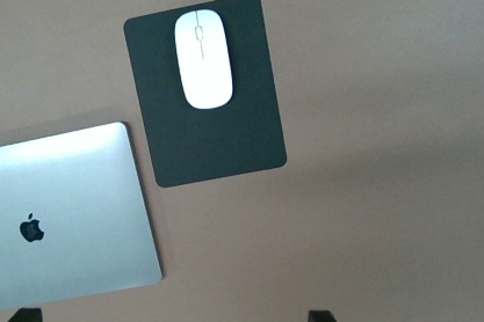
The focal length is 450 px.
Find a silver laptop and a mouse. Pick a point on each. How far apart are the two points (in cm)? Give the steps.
Silver laptop: at (30, 222), depth: about 57.3 cm
Mouse: at (201, 42), depth: about 51.1 cm
Difference in the image plane: about 30.6 cm
Depth difference = 57.3 - 51.1 = 6.2 cm
Distance = sqrt(difference in the image plane^2 + depth difference^2) = sqrt(30.6^2 + 6.2^2) = 31.2 cm
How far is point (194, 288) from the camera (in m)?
0.59
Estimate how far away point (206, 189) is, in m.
0.56
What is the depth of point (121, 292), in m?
0.59
